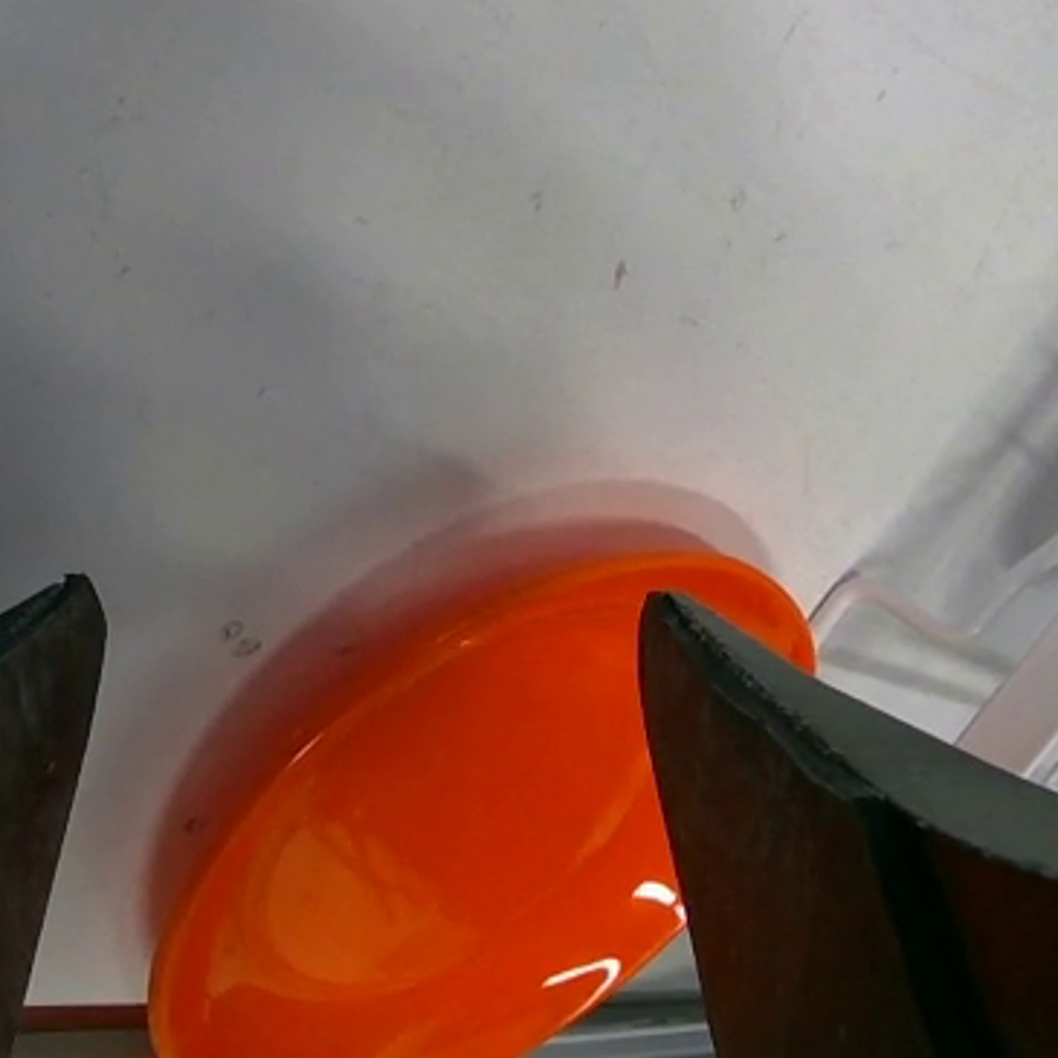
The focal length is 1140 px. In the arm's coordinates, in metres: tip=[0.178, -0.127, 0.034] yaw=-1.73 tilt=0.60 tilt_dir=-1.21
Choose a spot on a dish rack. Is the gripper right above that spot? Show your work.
Dish rack: pixel (998, 618)
Where the gripper would land: (276, 501)
Error right in the image ≈ 0.212 m
Error up in the image ≈ -0.113 m
Image right, in the arm's axes = (cos(yaw), sin(yaw)) = (cos(-1.73), sin(-1.73)) = (-0.159, -0.987)
Image up, in the arm's axes = (-sin(yaw), cos(yaw)) = (0.987, -0.159)
Move = error right × image right + error up × image up = 0.212 × (-0.159, -0.987) + (-0.113) × (0.987, -0.159) = (-0.145, -0.191) m
New position = tip + move = (0.178, -0.127) + (-0.145, -0.191) = (0.033, -0.318) m
Distance to move = √((-0.145)² + (-0.191)²) = 0.240 m
Lined up (within 0.02 m)? 0.240 ≥ 0.02, so no
